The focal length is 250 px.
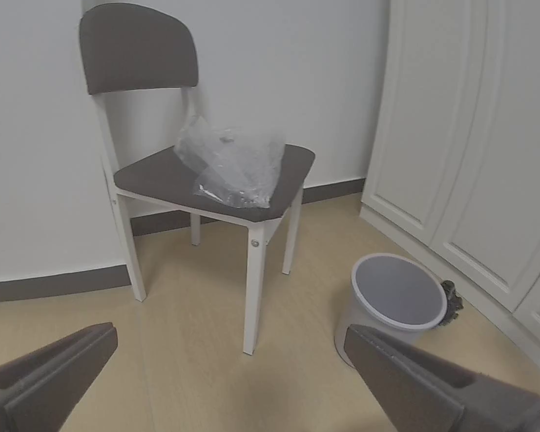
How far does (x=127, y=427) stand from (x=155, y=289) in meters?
0.430

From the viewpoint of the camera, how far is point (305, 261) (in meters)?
0.952

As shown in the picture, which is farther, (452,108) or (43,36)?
(452,108)

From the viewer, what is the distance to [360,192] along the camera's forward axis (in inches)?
59.45

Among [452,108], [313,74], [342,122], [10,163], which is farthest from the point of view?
[342,122]

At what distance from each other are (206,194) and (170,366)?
0.473 metres

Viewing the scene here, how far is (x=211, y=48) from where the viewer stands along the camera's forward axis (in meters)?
0.760

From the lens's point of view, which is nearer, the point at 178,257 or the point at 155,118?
the point at 155,118

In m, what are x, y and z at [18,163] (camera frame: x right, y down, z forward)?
(-0.618, -0.127, 0.427)

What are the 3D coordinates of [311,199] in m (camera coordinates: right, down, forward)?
(0.221, -0.084, 1.341)

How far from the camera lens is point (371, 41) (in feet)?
3.382

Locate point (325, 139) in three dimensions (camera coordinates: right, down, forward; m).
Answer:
(0.273, -0.366, 1.190)

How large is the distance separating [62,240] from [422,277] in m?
0.980

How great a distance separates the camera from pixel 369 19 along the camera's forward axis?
3.166 ft

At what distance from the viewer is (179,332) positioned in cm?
63.6

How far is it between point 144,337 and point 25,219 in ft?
1.554

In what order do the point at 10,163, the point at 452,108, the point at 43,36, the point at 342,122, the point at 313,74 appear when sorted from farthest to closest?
the point at 342,122 → the point at 313,74 → the point at 452,108 → the point at 10,163 → the point at 43,36

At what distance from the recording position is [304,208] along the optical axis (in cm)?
130.4

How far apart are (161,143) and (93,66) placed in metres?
0.474

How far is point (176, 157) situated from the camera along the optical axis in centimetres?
55.9

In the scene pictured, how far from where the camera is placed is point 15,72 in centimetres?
33.5

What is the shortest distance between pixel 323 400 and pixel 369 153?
1.242 m
